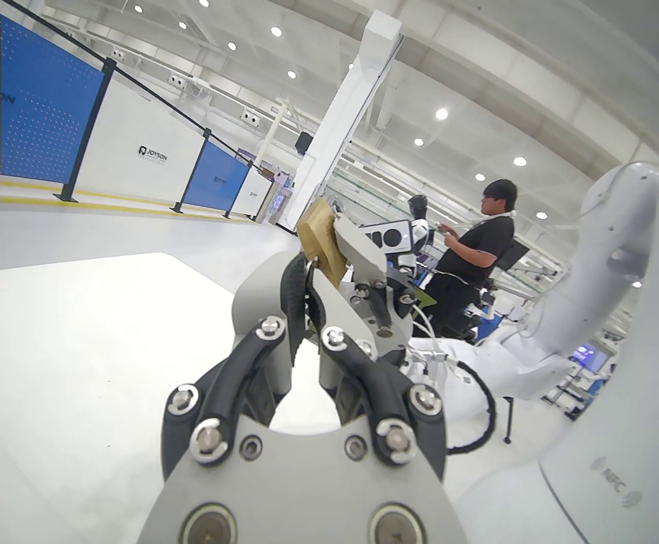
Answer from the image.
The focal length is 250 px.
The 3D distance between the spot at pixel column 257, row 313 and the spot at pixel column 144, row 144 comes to 3.093 meters.
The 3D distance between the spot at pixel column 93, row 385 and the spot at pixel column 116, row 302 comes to 0.178 meters.
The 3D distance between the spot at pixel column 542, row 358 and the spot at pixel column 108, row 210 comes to 2.847 meters.
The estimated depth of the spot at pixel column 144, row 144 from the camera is 2.362 meters.
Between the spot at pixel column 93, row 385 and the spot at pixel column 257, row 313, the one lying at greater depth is the spot at pixel column 93, row 385.
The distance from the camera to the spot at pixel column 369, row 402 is 0.073 meters.
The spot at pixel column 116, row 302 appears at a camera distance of 0.411 meters.
